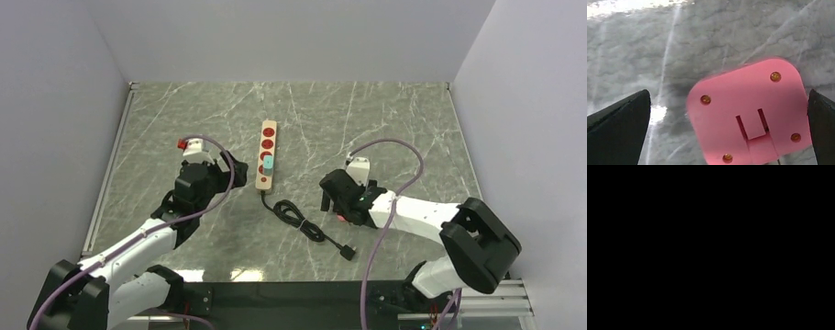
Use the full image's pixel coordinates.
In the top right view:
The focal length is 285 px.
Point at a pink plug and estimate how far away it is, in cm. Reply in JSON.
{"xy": [746, 123], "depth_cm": 15.3}
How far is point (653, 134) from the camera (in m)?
0.175
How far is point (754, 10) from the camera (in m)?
0.161
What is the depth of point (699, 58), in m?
0.167
